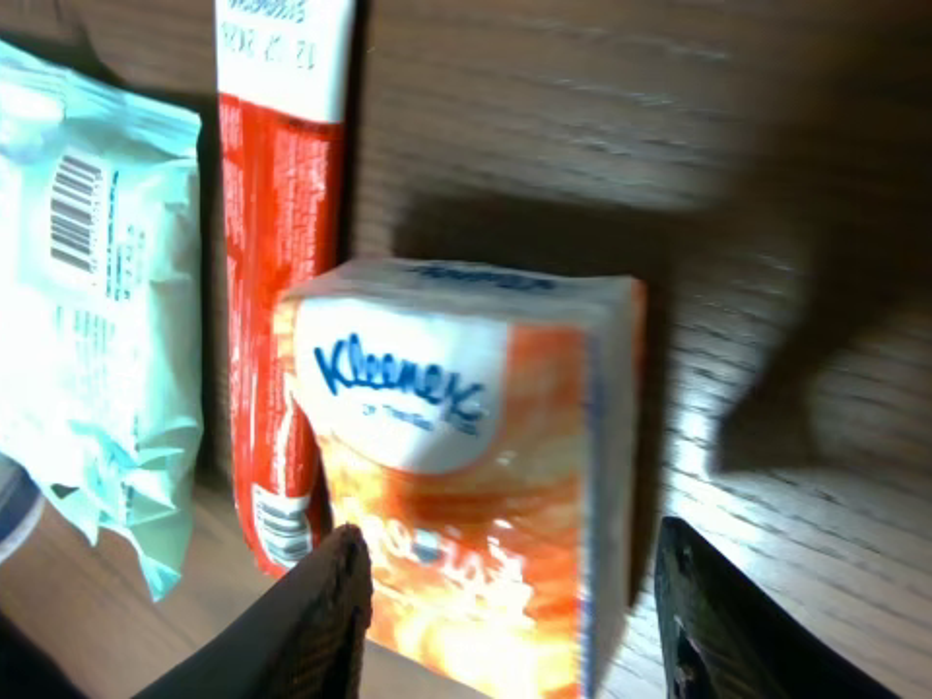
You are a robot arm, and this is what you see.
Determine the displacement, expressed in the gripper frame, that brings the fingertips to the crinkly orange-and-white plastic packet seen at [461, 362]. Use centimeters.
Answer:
0.5 cm left, 3.5 cm up and 0.2 cm forward
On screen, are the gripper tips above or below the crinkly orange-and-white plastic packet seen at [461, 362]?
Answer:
below
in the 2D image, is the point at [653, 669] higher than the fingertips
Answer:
no
